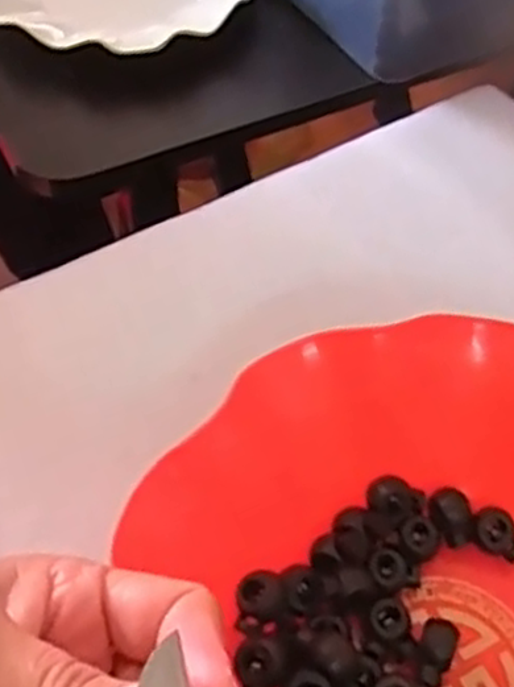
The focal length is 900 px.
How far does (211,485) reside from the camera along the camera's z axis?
0.332m

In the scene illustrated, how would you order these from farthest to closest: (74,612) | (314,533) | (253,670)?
(314,533)
(253,670)
(74,612)

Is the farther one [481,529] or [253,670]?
[481,529]

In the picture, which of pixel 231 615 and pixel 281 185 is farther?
pixel 281 185

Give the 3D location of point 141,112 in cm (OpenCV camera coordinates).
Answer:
(-7.4, -14.7, 56.5)

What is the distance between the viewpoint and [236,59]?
0.569 metres

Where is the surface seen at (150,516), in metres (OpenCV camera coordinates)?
(-0.035, 0.057, 0.314)

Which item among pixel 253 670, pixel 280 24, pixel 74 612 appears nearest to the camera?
pixel 74 612

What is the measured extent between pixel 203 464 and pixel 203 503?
1.3cm

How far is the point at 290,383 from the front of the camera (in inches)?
13.62

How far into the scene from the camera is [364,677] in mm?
326

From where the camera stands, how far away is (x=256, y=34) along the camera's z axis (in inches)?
22.93

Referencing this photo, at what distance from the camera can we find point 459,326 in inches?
13.86

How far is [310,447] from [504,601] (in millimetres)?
95

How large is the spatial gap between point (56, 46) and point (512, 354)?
34.7cm

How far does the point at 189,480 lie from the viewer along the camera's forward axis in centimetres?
32.6

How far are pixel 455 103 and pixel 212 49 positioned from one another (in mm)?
157

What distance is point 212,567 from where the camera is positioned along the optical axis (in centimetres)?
32.8

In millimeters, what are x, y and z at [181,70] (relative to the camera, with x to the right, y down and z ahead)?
(-48, -170, 548)

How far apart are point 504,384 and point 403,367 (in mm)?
40

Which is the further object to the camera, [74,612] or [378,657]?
[378,657]

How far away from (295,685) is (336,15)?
0.394 metres

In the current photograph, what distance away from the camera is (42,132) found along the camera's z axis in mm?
588
